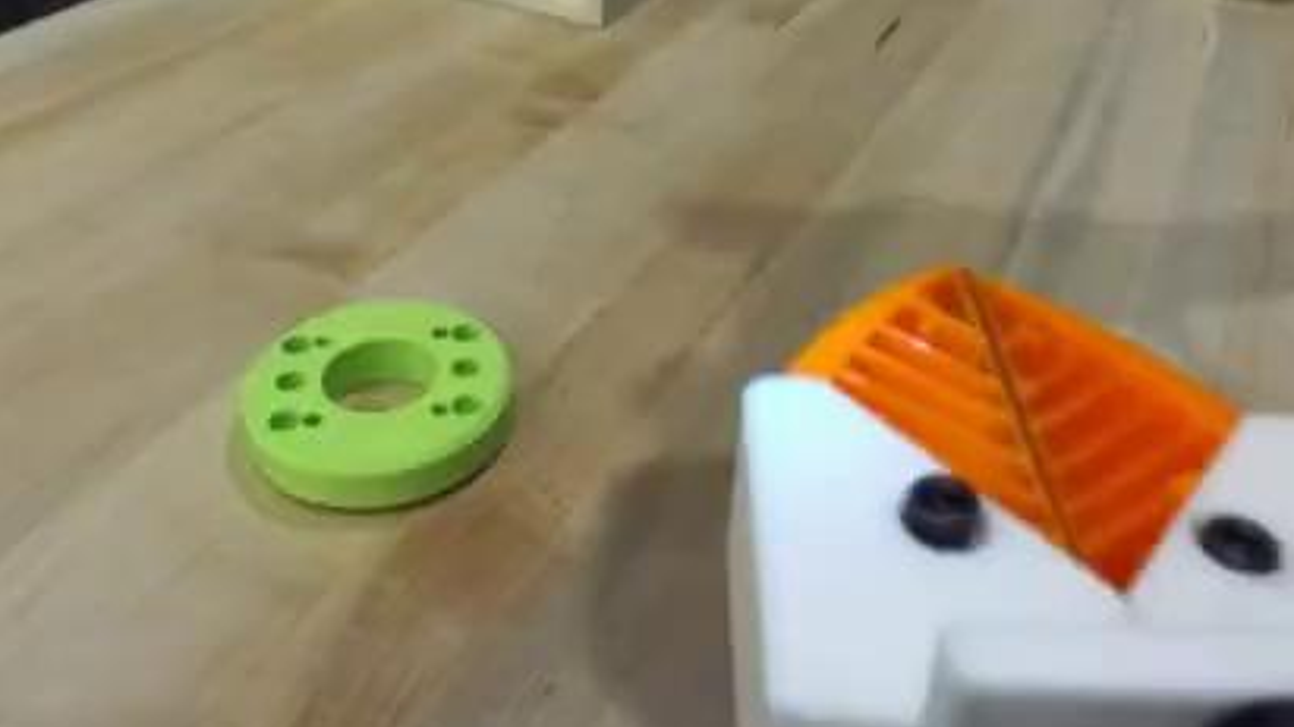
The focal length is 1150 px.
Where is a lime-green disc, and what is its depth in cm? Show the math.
Location: (373, 398)
Endpoints: (240, 405), (508, 405)
Apparent size = 508 - 240 = 268 px
True size ≈ 8.6 cm
Depth = focal length * true size / apparent size = 1150 * 8.6 / 268 = 36.9 cm
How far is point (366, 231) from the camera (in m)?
0.49
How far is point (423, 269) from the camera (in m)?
0.47
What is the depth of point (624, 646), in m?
0.33
